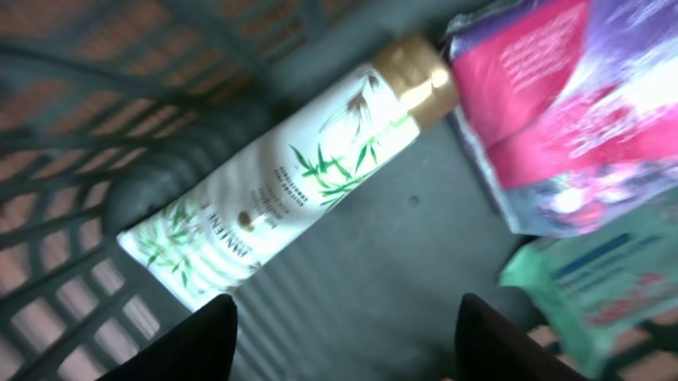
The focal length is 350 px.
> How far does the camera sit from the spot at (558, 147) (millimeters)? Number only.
161
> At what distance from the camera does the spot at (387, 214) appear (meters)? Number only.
0.225
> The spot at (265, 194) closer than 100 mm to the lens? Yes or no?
no
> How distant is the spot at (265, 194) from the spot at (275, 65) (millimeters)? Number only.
79
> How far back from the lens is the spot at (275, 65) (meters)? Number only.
0.204
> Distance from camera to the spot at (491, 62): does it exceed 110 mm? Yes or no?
yes
